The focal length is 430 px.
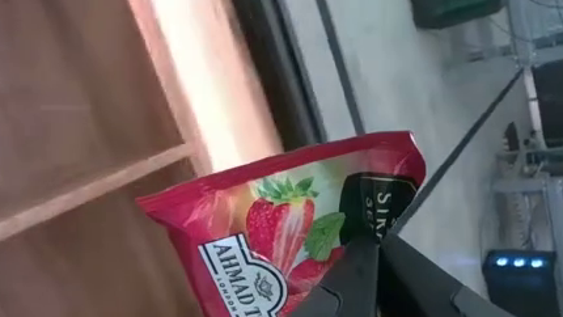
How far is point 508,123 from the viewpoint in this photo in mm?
3731

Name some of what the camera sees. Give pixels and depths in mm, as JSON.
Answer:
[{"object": "red strawberry sachet", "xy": [288, 229], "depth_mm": 104}]

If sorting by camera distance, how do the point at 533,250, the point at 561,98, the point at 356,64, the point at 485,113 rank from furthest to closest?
the point at 561,98 > the point at 485,113 > the point at 533,250 > the point at 356,64

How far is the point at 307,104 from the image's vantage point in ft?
0.816

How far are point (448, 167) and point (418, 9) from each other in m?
0.995

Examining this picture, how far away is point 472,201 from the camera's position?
2.947m

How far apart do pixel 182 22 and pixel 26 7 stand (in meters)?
0.072

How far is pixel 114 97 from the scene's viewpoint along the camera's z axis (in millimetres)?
153

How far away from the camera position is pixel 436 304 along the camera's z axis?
0.065 m

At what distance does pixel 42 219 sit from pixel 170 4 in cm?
12.9

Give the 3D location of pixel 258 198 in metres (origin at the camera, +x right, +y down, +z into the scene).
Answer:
(-0.005, 0.010, 0.103)

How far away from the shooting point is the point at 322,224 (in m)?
0.103

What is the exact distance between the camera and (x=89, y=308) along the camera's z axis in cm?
15.0

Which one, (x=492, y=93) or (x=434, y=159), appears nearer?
(x=434, y=159)

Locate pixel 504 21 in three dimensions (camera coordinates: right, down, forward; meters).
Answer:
(1.339, -0.824, 2.423)

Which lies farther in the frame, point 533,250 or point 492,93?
point 492,93

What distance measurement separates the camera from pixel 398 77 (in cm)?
223.8
